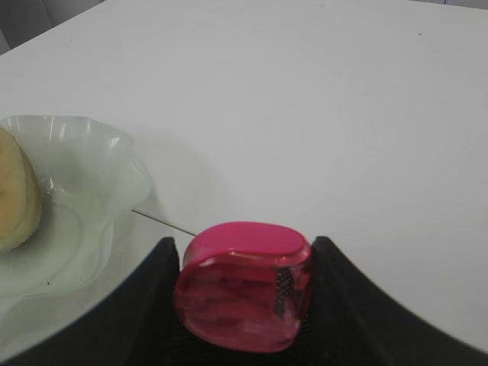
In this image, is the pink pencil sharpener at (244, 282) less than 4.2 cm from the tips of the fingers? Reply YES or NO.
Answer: YES.
